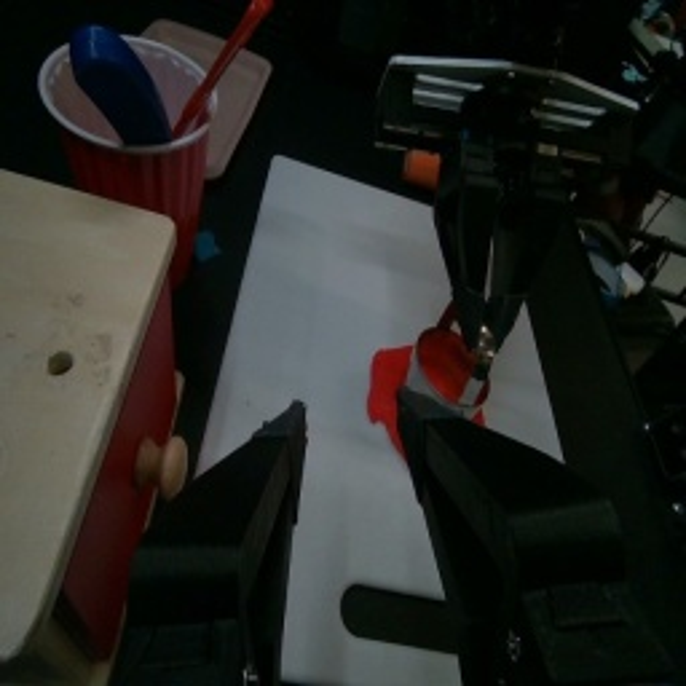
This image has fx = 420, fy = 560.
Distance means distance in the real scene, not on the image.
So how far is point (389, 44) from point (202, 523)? 53.0 cm.
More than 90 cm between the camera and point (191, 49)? Nope.
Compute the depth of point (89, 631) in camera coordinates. 15.4 cm.
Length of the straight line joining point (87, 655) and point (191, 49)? 45.0 cm.
